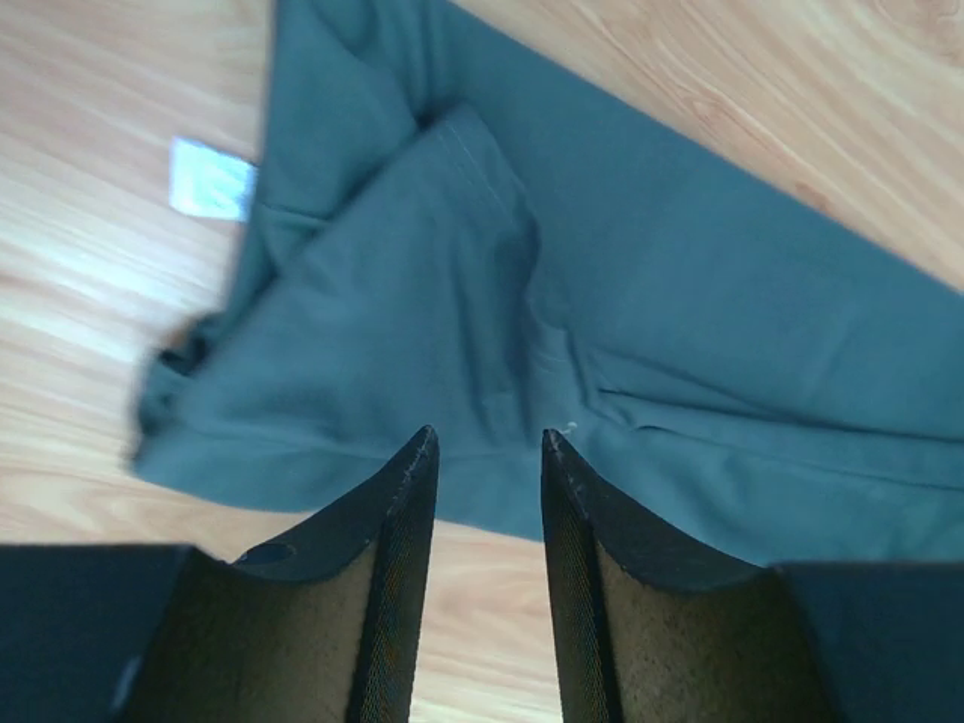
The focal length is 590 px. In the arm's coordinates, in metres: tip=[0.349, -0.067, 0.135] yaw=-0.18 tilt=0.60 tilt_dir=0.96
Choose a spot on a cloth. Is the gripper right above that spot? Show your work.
Cloth: pixel (490, 256)
Going straight down, the gripper lands at: (416, 331)
Offset right in the picture ≈ 0.032 m
Offset up in the picture ≈ 0.031 m
Picture right, in the arm's axes = (cos(yaw), sin(yaw)) = (cos(-0.18), sin(-0.18)) = (0.984, -0.179)
Picture up, in the arm's axes = (-sin(yaw), cos(yaw)) = (0.179, 0.984)
Move = offset right * picture right + offset up * picture up = 0.032 * (0.984, -0.179) + 0.031 * (0.179, 0.984) = (0.037, 0.025) m
Goal = tip + move = (0.349, -0.067) + (0.037, 0.025) = (0.386, -0.042) m
Length of the move = sqrt(0.037^2 + 0.025^2) = 0.045 m
Lined up (within 0.02 m)? 0.045 >= 0.02, so no
